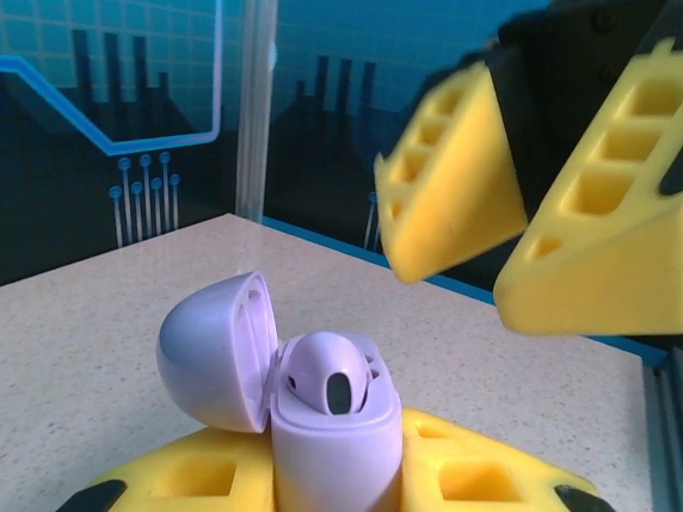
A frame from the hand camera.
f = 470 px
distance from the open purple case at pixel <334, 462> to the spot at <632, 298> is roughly 2.7 inches
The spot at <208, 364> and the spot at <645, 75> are 4.1 inches apart.
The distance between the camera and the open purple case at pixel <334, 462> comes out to 2.5 inches.
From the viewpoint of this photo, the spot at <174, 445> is 2.9 inches away.
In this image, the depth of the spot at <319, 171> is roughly 32.9 inches.
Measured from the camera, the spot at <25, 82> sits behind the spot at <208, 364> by 18.0 inches.
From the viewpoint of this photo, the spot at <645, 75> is 3.9 inches away.
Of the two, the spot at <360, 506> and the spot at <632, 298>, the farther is the spot at <632, 298>.
